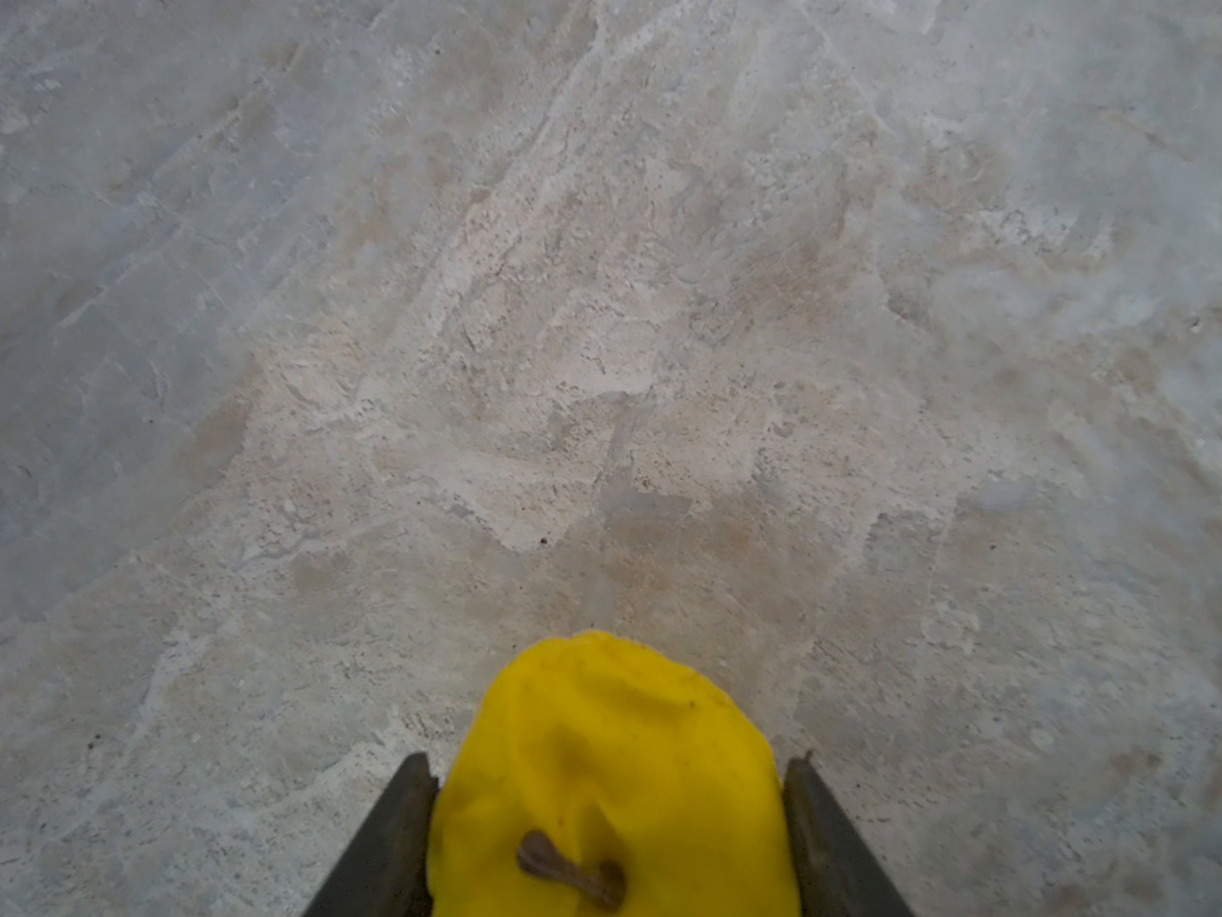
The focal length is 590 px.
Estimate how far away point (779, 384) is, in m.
0.16
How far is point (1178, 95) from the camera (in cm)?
18.2
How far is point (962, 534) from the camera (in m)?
0.15
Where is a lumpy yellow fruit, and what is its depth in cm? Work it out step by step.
Location: (609, 753)
Opposite edges: (444, 787), (779, 787)
Apparent size = 779 − 444 = 335 px
Actual size ≈ 4.7 cm
Distance from the camera = focal length × actual size ÷ apparent size = 590 × 4.7 ÷ 335 = 8.3 cm
